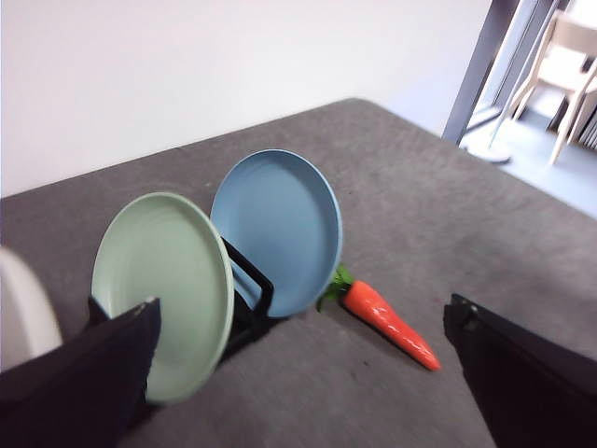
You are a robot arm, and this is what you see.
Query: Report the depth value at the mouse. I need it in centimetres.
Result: not found
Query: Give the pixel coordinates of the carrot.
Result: (391, 322)
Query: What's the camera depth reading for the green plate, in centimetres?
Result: around 45.8 cm
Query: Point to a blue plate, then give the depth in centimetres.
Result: (281, 229), 52.7 cm
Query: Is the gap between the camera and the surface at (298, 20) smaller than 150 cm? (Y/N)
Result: Y
